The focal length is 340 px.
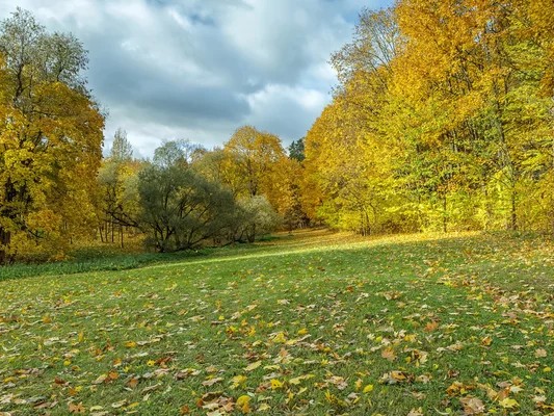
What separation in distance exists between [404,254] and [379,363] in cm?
828

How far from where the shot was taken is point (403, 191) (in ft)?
61.8

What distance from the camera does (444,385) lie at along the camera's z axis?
10.0ft

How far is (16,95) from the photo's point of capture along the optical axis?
17131mm

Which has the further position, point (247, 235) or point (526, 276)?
point (247, 235)

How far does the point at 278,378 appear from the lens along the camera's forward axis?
3.37 meters

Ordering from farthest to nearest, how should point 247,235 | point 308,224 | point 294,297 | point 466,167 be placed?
1. point 308,224
2. point 247,235
3. point 466,167
4. point 294,297

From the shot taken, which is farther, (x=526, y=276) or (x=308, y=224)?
(x=308, y=224)

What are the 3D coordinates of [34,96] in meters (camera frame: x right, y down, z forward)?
(-12.63, -5.82, 17.51)

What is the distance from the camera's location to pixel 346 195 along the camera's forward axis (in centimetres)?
2452

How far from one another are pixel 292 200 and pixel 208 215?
16198 millimetres

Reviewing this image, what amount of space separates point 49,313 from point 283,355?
5.36 meters

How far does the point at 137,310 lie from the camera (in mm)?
6417

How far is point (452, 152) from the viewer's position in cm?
1575

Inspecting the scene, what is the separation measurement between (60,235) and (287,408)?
61.9ft

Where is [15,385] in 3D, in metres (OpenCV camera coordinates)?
(-2.84, 1.92, 3.63)

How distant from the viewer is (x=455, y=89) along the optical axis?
16.4 m

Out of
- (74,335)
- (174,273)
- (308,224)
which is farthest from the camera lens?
(308,224)

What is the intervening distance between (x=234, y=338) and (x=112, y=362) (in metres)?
1.50

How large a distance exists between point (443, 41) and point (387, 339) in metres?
13.2

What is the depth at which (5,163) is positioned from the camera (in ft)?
49.1

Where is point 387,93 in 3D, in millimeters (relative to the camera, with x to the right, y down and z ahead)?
(5965, -6232, 18794)

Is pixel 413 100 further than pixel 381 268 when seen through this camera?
Yes
